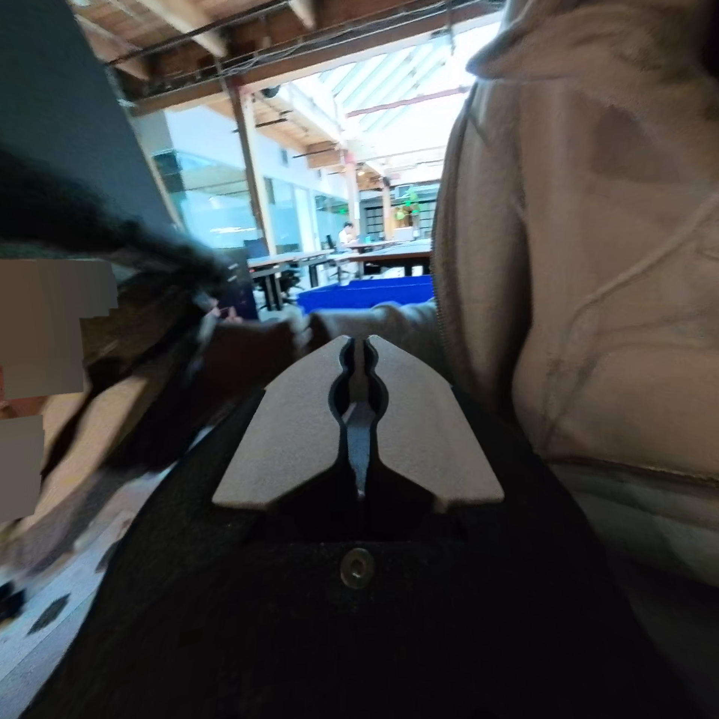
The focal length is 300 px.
What's the distance between the sleeve at pixel (388, 322) and the bin at pixel (369, 291), in feet? Return JSON. -> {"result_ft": 0.8}
What's the distance between point (253, 124) and point (186, 36), in feet? Return JSON. -> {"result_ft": 3.3}
What's the distance between point (664, 88) and point (405, 271), in feet? Return JSON. -> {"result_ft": 6.2}
What's the distance between point (694, 566) and point (316, 78), in feet? Return JSON. -> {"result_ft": 20.4}
What depth does the camera see the sleeve at pixel (388, 322) at, in feet? Return JSON. -> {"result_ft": 0.9}
